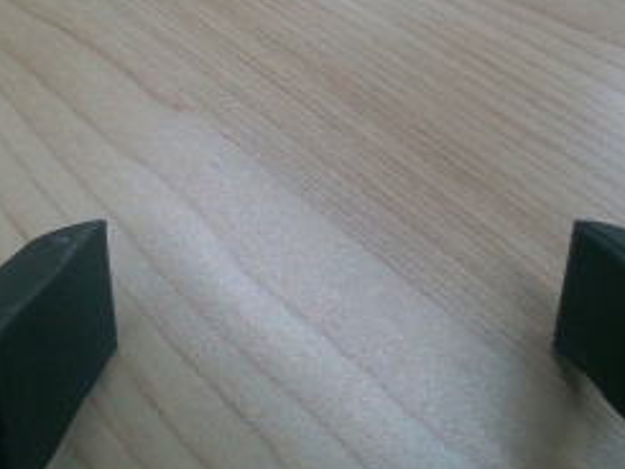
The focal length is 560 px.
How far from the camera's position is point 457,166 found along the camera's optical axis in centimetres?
11.9

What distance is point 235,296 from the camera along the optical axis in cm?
10.4

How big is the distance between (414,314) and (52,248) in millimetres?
63

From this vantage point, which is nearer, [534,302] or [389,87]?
[534,302]

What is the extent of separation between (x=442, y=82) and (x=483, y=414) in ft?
0.243

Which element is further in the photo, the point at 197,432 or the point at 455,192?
the point at 455,192

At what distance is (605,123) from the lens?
0.413 feet

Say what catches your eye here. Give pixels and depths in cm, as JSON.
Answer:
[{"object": "table", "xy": [363, 100], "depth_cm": 12.7}]

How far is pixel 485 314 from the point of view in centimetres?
10.4

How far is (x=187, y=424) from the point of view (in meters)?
0.094

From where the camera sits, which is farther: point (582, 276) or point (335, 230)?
point (335, 230)

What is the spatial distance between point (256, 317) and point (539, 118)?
3.06 inches

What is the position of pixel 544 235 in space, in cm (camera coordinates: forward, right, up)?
(11.2, 4.6, 0.0)

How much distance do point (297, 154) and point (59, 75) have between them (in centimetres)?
6.1

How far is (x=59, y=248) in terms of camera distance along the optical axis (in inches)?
2.94

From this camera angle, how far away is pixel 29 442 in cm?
6.4

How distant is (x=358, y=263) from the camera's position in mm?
108

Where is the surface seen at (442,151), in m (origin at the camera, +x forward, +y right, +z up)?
(0.121, 0.028, 0.018)
